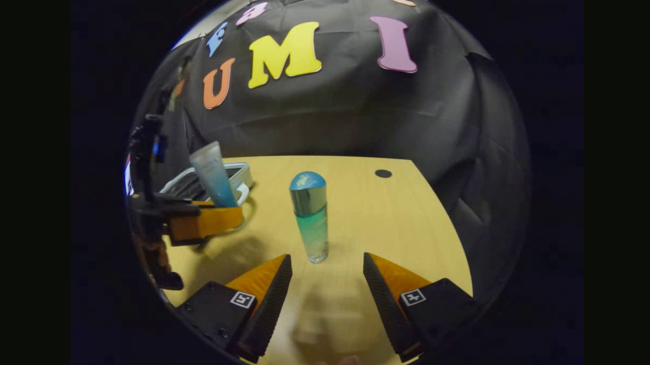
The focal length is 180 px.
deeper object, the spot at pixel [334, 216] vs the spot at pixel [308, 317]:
The spot at pixel [334, 216]
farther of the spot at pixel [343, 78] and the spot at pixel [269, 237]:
The spot at pixel [343, 78]
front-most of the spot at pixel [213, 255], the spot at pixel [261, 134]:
The spot at pixel [213, 255]
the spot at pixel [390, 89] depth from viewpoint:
22.4 inches
